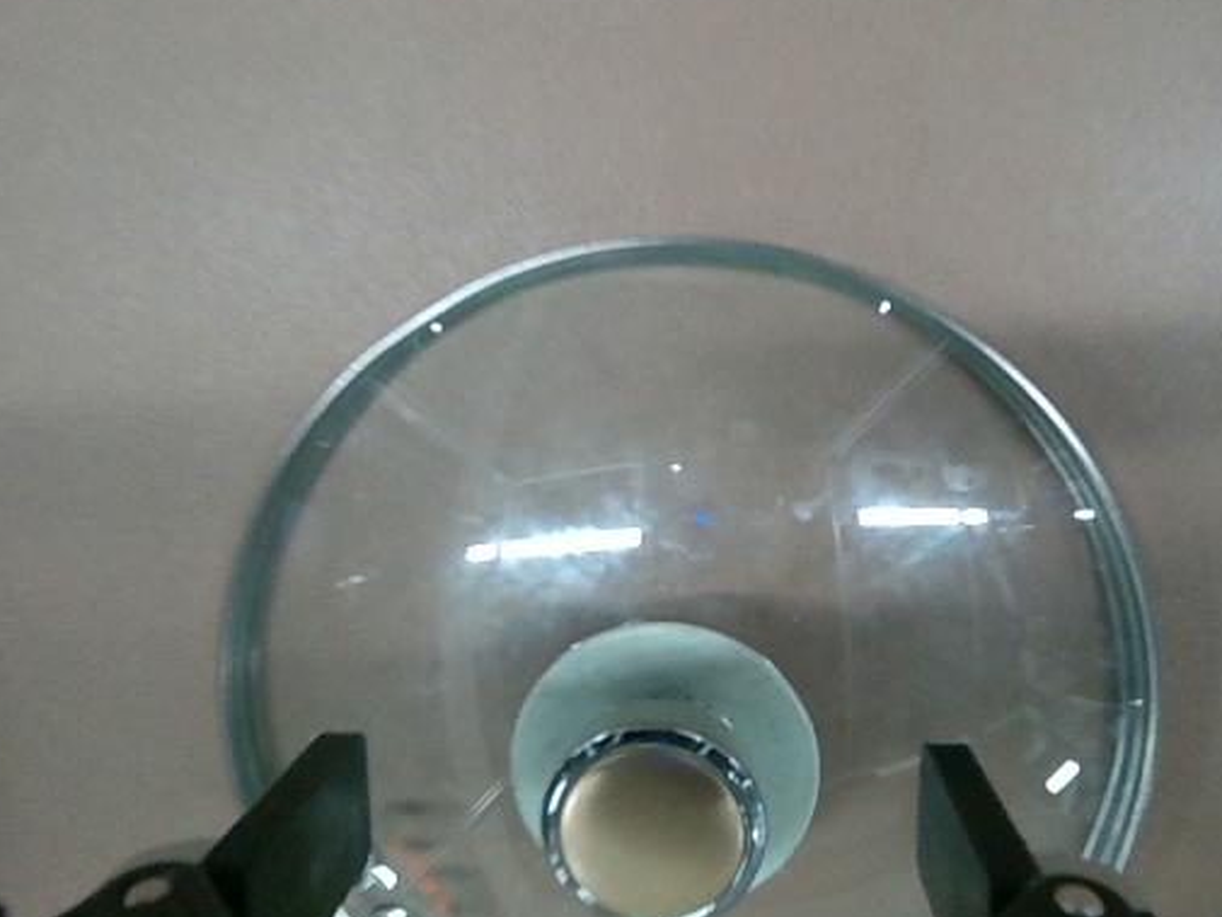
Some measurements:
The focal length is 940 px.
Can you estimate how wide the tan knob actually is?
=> 3.6 cm
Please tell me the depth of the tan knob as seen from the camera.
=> 18.1 cm
